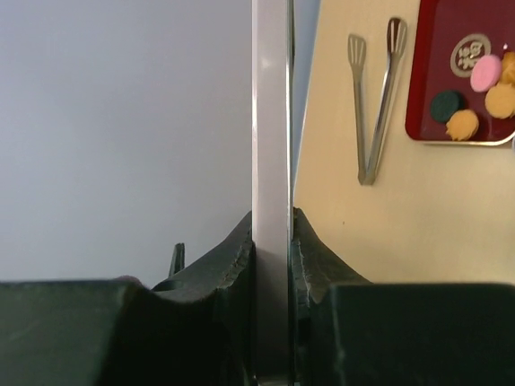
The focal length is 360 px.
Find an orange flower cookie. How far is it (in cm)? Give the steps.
Pixel: (463, 123)
Opposite edges: (451, 136), (474, 113)
Span in the image = sqrt((474 - 451)^2 + (136 - 113)^2) = 33 px
Physical span: about 3.9 cm
Distance = focal length * physical span / span in the image = 360 * 3.9 / 33 = 42.5 cm
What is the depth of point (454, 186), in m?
0.470
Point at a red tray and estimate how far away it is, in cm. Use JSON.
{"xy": [483, 2], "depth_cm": 45.6}
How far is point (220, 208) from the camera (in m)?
0.790
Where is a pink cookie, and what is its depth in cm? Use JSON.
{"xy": [487, 69], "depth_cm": 42.4}
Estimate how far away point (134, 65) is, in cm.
66.0
